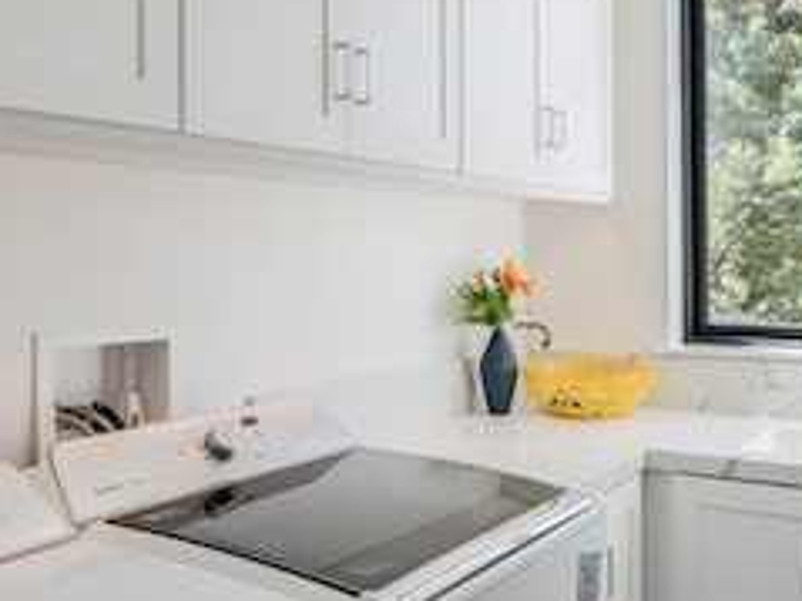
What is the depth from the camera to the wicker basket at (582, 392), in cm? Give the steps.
Edge pixels: (525, 387), (654, 387)
Physical span across the view ≈ 34.8 cm
Span in pixels = 654 - 525 = 129 px
Focal length ≈ 960 px
Depth = focal length * physical span / span in pixels = 960 * 34.8 / 129 = 259.0 cm
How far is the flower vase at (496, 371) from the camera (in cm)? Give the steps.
Edge pixels: (499, 326), (499, 415)
Physical span across the view ≈ 24.0 cm
Span in pixels = 415 - 326 = 89 px
Depth = focal length * physical span / span in pixels = 960 * 24.0 / 89 = 258.9 cm
